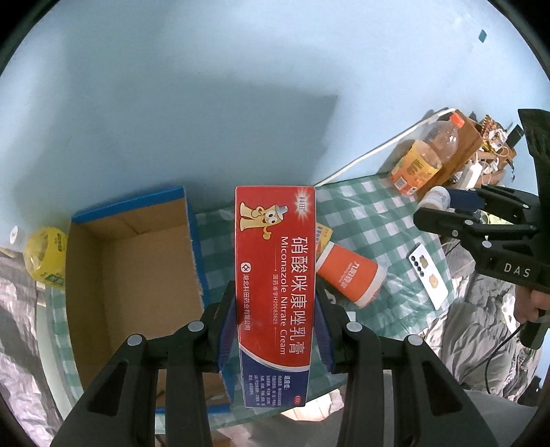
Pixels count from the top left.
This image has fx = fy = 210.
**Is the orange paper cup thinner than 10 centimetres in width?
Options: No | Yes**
Yes

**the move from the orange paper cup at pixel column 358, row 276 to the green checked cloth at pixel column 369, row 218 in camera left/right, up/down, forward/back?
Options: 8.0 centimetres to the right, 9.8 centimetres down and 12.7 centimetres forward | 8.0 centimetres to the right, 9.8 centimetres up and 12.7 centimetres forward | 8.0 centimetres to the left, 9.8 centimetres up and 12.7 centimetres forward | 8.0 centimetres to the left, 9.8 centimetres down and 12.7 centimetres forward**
8.0 centimetres to the right, 9.8 centimetres up and 12.7 centimetres forward

